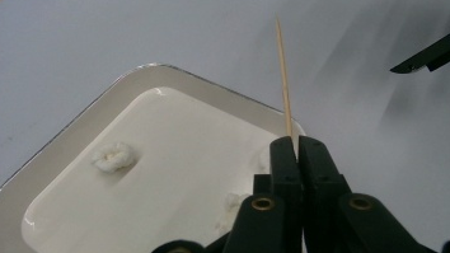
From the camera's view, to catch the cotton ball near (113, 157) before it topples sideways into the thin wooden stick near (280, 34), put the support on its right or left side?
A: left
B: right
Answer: B
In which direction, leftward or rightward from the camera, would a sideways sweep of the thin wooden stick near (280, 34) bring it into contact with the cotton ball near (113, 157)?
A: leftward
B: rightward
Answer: A
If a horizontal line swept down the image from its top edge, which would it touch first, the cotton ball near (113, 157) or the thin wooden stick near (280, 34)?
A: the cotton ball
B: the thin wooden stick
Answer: B
